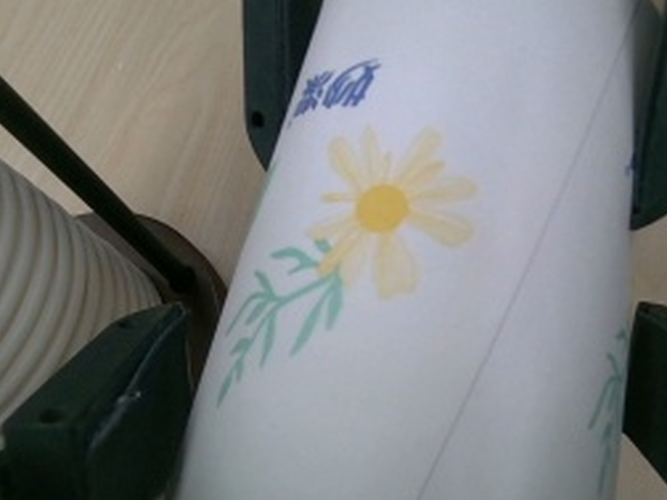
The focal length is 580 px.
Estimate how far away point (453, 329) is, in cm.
6.1
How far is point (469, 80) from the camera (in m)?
0.060
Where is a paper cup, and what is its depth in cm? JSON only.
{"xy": [393, 490], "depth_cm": 5.8}
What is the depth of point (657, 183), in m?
0.071
